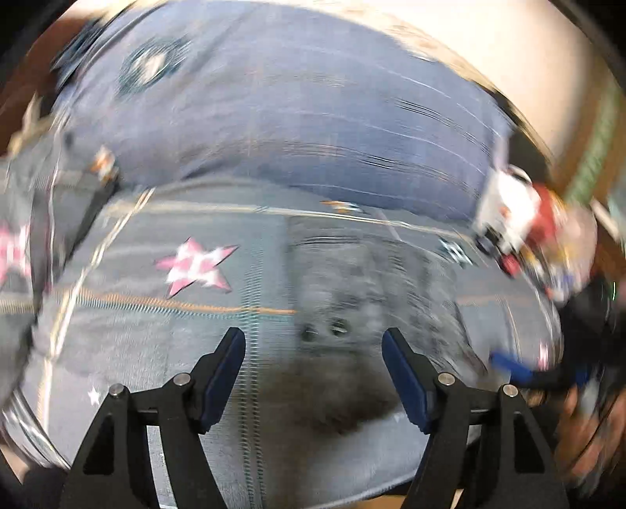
From this vantage point, how far off is the spot at pixel (290, 279)? (Unit: cm)

Roughly 29.6 centimeters.

Is distance camera to the spot at pixel (431, 192) smaller than 40 centimeters? (Y/N)

N.

does the spot at pixel (130, 236) exceed 70 centimeters in distance from the camera
(Y/N)

N.

How long would a straight line from the spot at pixel (486, 289) to the spot at pixel (193, 242) be? (Unit: cm)

Estimated: 53.4 centimeters.

